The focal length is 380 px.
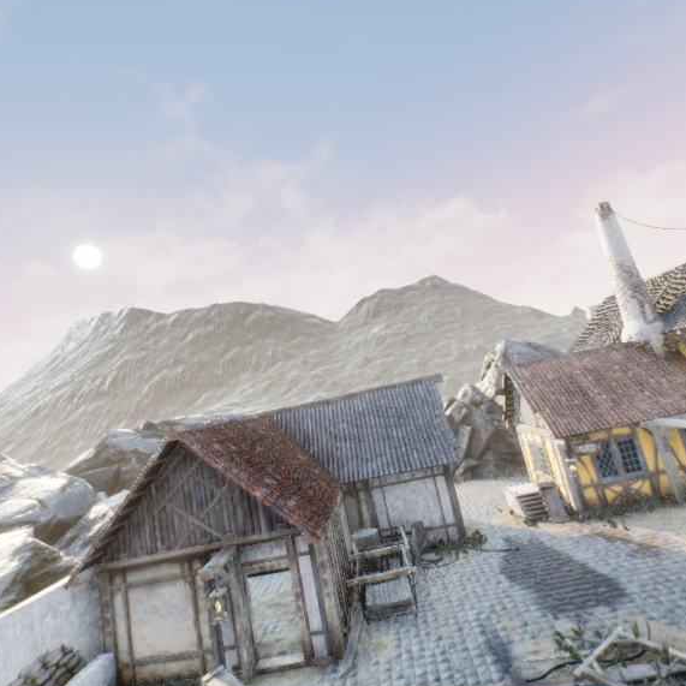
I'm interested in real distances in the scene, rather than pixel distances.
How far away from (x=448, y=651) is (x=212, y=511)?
20.6 ft

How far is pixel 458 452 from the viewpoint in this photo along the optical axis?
23543 mm

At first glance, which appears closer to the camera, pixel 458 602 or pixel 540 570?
pixel 458 602

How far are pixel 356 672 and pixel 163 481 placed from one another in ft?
20.5

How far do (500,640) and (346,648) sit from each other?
3.55m

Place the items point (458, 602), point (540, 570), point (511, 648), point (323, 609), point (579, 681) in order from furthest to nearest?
point (540, 570) > point (458, 602) > point (323, 609) > point (511, 648) > point (579, 681)

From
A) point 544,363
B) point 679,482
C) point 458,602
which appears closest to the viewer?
point 458,602

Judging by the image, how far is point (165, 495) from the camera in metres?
9.78

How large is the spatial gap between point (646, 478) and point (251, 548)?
14.1 m

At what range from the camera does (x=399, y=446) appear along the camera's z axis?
47.8 ft

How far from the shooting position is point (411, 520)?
14447mm

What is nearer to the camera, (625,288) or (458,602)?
(458,602)

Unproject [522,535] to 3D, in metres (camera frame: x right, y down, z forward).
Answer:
(6.29, 6.81, 13.78)

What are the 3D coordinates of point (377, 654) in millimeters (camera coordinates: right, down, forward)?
(801, 7261, 9119)

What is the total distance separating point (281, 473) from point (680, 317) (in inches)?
652

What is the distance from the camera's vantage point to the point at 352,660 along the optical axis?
8940 millimetres

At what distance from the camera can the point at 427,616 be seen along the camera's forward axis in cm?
1016

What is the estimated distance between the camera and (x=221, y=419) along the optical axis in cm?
1204

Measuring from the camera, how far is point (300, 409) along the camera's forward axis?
16.8 metres

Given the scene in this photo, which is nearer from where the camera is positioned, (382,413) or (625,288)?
(382,413)

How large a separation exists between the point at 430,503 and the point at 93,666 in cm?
1070

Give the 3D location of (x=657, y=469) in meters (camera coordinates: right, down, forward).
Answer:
(11.42, 4.63, 14.22)

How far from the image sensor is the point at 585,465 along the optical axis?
1444cm
